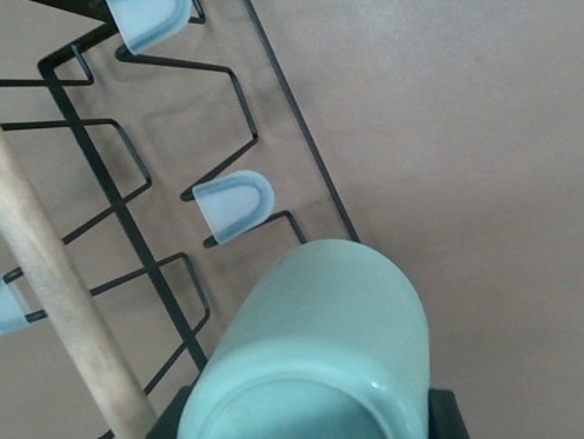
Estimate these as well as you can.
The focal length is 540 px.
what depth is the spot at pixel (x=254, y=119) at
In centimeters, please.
32.5 cm
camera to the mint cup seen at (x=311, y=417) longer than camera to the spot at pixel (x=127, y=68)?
no
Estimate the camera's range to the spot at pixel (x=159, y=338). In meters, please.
0.371 m
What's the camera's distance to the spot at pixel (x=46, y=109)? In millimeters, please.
349 mm
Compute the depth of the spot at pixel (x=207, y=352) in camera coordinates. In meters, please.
0.366 m
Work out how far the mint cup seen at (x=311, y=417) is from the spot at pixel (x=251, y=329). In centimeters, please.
2.7 cm
